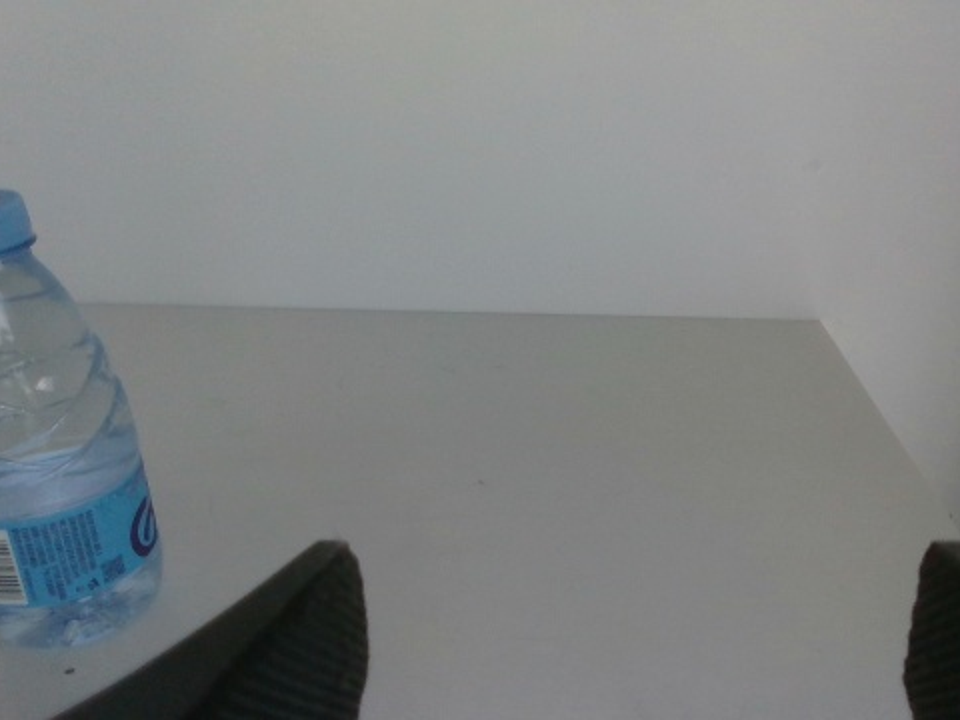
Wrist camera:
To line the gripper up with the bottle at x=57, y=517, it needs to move 7.5in to the left.
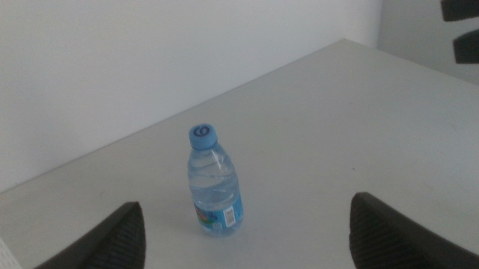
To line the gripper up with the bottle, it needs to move 1.4in to the left.
